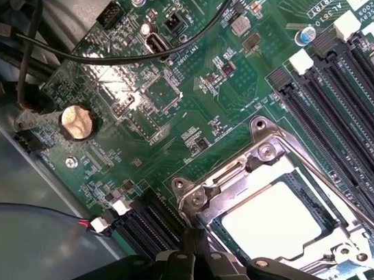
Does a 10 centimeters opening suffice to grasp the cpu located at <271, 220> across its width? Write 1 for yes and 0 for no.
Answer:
1
